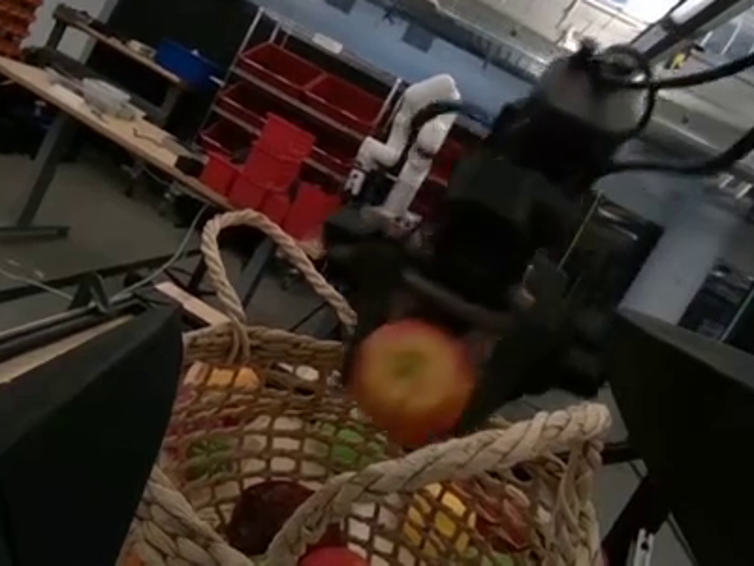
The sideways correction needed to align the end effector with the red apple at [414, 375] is 2.1 centimeters right.
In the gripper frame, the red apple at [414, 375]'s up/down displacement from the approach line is 10.7 centimeters down.
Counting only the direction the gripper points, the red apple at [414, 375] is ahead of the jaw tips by 15.4 centimeters.
